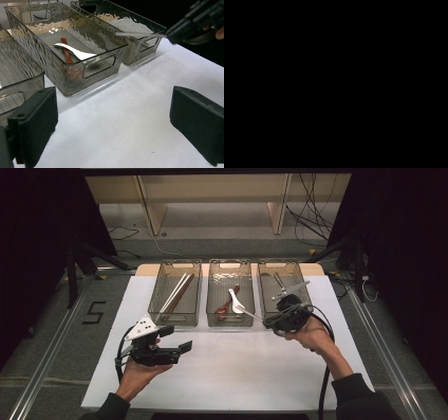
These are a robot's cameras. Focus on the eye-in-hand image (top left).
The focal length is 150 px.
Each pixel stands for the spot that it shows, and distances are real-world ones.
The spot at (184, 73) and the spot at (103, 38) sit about 244 millimeters from each other.
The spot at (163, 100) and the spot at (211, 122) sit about 276 millimeters from each other.
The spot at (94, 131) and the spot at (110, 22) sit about 444 millimeters from each other.
